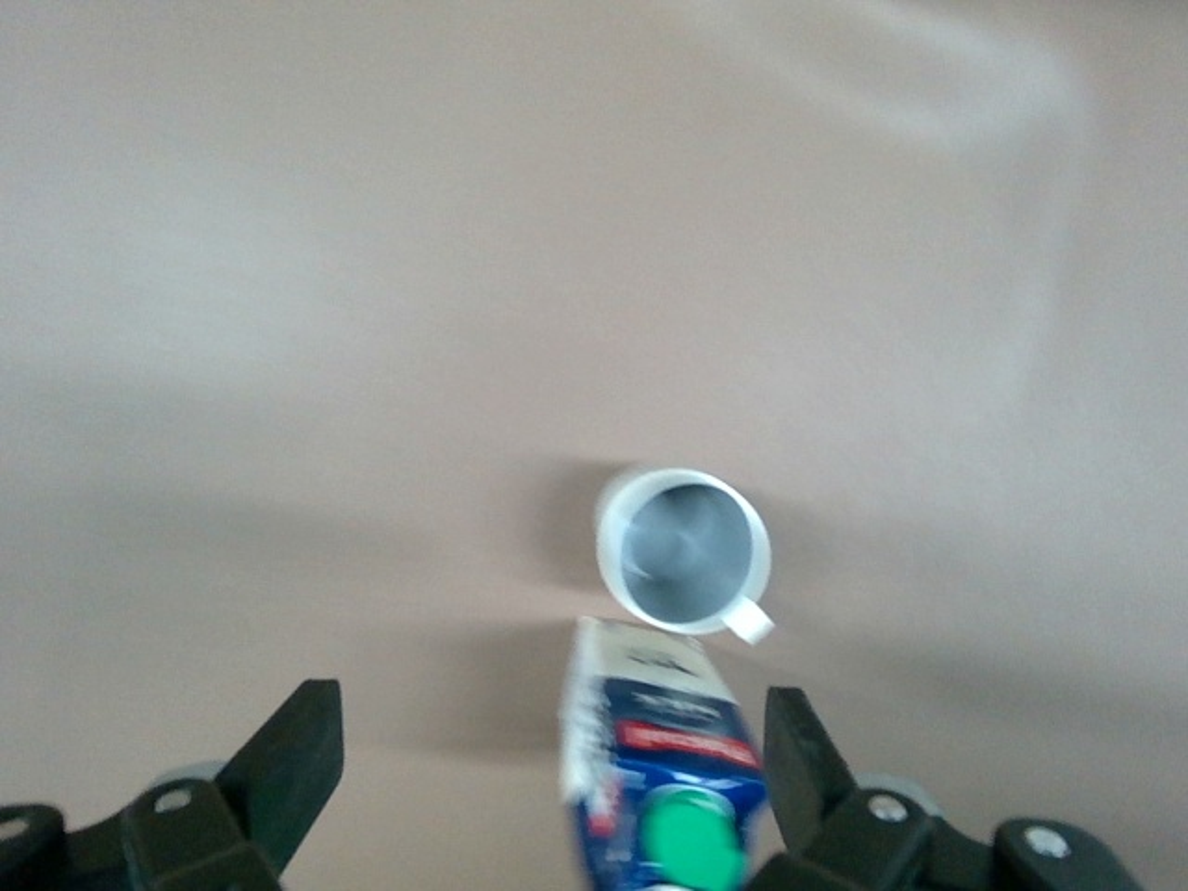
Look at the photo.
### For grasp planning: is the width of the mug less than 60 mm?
Nope.

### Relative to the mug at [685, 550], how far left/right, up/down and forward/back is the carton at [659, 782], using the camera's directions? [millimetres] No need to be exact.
Left by 31 mm, down by 66 mm and back by 177 mm.

